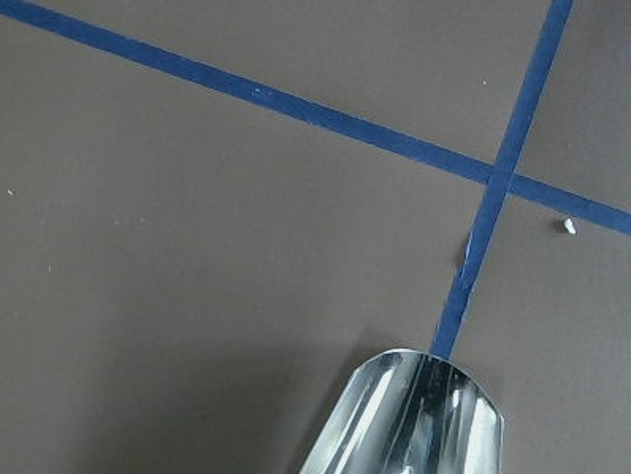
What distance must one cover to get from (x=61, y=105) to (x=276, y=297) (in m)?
0.136

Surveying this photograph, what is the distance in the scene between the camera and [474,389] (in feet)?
1.096

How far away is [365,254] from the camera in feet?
1.127

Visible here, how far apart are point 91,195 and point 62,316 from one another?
57mm

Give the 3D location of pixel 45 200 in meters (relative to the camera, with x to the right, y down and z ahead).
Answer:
(-0.125, -0.017, 0.353)

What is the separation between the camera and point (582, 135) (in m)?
0.337

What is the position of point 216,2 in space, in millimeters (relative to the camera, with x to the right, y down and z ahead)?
(-47, -112, 348)

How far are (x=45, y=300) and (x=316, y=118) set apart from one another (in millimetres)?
151

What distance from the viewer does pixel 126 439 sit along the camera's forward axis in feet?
1.150

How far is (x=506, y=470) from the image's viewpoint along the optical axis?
0.340 meters

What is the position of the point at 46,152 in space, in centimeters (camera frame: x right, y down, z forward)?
(-12.5, -4.0, 35.3)

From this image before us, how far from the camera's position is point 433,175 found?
13.44 inches

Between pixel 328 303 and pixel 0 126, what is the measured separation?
0.175 m

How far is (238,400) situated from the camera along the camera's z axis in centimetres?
34.7

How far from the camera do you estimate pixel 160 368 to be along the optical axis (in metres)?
0.350

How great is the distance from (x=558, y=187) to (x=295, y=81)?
13.4cm

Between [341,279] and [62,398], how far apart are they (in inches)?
5.47

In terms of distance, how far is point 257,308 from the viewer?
34.7 cm
